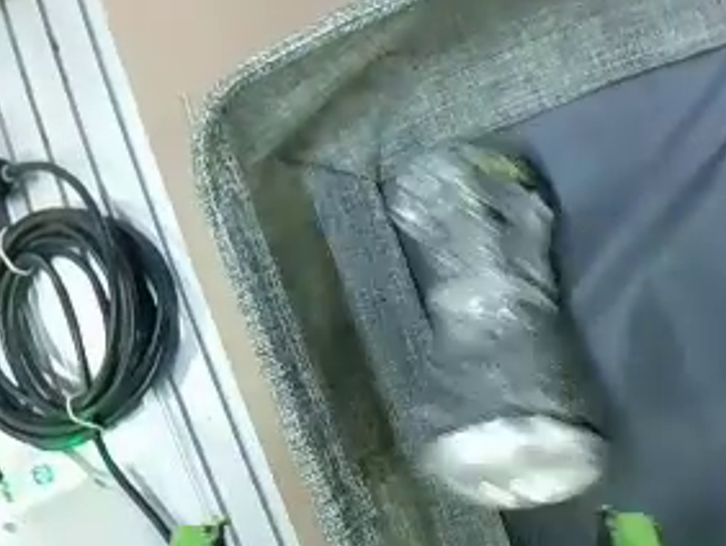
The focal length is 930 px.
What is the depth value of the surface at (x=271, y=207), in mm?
320mm
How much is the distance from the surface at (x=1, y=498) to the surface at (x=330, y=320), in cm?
32.9cm
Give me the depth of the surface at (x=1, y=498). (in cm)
54.5cm
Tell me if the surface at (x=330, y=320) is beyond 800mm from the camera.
no
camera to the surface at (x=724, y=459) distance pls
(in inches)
12.7in
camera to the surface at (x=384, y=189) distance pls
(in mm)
353mm
